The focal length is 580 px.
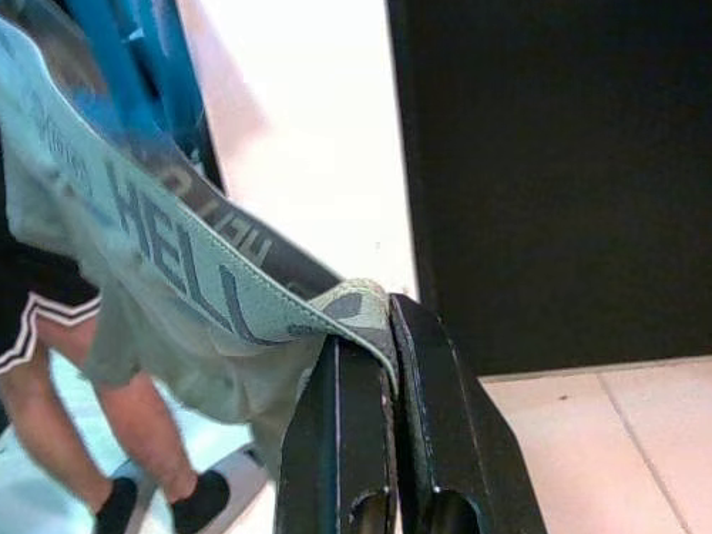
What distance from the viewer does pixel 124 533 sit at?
1.145 meters

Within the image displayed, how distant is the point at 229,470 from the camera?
3.828 ft

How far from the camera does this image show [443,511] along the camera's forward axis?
0.068 metres

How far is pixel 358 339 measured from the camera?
0.289 ft

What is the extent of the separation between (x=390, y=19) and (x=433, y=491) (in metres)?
0.902

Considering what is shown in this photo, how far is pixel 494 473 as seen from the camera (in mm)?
71

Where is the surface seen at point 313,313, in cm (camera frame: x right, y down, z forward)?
(-0.7, 0.8, 9.8)

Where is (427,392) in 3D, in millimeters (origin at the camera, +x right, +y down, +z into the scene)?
(10, 17, 79)

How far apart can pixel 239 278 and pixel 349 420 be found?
40 millimetres

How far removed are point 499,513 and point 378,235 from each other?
0.962 m

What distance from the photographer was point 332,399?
79mm

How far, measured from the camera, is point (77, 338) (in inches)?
35.40

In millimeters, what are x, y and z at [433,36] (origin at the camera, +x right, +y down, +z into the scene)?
(125, -374, 914)

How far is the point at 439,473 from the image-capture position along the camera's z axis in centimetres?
6.6

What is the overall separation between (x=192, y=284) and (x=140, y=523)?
1.251 metres

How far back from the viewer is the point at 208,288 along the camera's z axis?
0.115 metres

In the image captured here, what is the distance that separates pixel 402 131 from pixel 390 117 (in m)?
0.031
